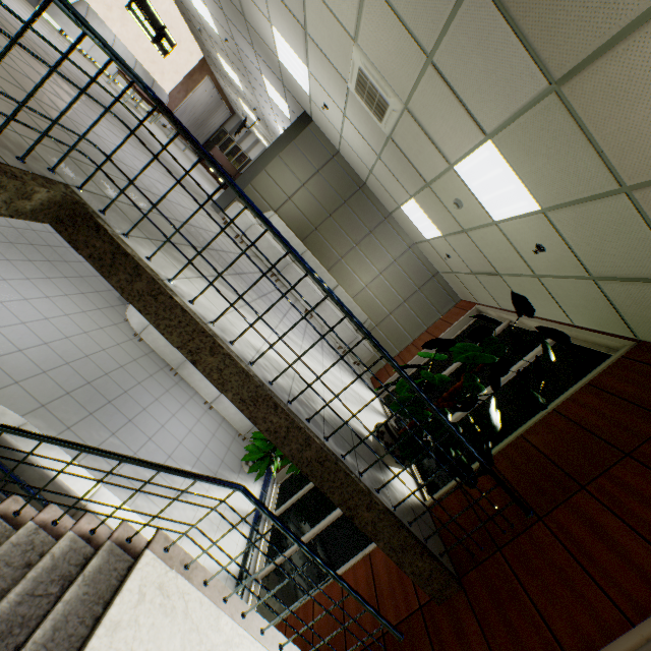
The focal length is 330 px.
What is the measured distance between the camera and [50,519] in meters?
2.94

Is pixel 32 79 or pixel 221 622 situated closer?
pixel 221 622

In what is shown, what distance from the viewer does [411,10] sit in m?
3.08

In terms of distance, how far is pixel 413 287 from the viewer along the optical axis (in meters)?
8.74

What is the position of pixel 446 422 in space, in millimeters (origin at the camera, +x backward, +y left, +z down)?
(-3041, -1126, 908)

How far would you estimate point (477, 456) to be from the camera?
3105mm

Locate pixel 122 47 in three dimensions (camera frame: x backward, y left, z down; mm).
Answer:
(-10664, 6648, -9114)

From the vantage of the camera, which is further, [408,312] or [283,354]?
[408,312]

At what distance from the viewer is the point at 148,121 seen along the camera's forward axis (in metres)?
10.8

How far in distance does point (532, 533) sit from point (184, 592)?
325cm

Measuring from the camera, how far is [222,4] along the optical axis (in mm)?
7234

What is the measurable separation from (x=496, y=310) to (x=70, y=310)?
9.05 meters

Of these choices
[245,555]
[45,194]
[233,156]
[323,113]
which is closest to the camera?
[45,194]

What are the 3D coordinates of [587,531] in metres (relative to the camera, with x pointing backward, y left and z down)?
(-2.80, -2.26, 1.77)

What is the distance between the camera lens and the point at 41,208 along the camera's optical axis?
234cm

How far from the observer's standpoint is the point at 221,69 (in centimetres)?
1277

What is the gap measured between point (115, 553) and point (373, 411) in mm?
4254

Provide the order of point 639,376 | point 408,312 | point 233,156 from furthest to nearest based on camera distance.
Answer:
1. point 233,156
2. point 408,312
3. point 639,376

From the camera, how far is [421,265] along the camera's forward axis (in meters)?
8.65

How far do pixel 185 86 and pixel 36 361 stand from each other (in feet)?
47.2

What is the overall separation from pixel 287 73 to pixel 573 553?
29.7ft

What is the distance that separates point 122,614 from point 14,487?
195 centimetres

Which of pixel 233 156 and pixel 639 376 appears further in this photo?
pixel 233 156
